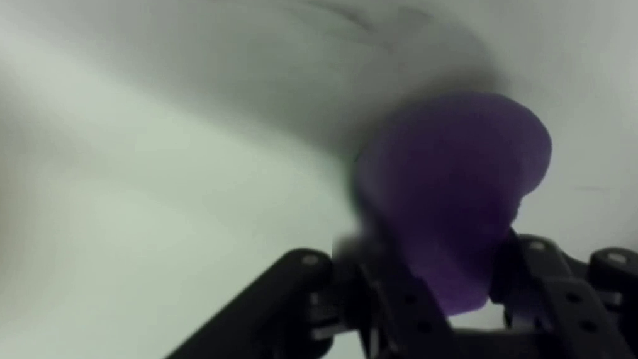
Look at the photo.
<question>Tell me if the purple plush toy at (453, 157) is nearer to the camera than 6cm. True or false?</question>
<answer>False.</answer>
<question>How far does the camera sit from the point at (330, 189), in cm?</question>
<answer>18.8cm.</answer>
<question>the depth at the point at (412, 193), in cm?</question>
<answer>13.7cm.</answer>
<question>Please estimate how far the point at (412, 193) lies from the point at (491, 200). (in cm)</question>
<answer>2.4cm.</answer>
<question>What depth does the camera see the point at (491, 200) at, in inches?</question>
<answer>5.4in.</answer>
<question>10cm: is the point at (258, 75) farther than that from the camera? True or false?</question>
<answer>True.</answer>
